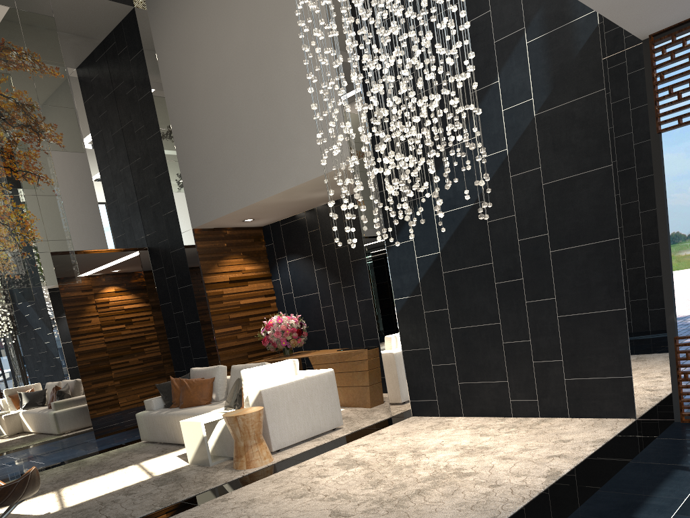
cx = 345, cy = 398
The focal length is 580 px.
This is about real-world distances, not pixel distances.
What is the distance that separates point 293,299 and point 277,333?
1.07m

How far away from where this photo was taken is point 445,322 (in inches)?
231

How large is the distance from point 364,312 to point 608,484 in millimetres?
5252

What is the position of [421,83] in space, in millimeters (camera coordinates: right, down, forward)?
(521, -2146, 3957)

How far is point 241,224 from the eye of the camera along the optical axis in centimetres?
880

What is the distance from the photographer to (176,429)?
7002 mm

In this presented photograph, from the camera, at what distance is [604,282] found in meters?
4.74

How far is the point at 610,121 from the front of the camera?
175 inches

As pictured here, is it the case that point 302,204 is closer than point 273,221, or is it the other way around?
point 302,204

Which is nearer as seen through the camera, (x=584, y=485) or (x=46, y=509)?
(x=584, y=485)

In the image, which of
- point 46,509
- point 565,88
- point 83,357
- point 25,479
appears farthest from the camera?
point 83,357

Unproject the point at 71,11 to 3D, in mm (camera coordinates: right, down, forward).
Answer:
(-3797, -5358, 8053)

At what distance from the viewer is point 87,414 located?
28.5 ft

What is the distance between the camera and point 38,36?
7.42 m

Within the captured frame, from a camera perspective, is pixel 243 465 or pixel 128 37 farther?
pixel 128 37

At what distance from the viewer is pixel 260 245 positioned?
9343 millimetres

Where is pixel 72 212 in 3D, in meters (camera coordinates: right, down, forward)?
(-4.03, -2.75, 8.59)

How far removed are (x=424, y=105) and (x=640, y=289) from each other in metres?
2.30

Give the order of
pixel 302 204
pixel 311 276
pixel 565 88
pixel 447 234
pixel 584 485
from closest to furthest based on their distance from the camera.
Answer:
pixel 584 485, pixel 565 88, pixel 447 234, pixel 302 204, pixel 311 276

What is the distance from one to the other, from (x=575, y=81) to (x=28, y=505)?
5.95 m

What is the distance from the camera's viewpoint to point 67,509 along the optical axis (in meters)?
5.04

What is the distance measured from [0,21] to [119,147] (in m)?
2.22

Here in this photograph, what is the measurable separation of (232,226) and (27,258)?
2.89m
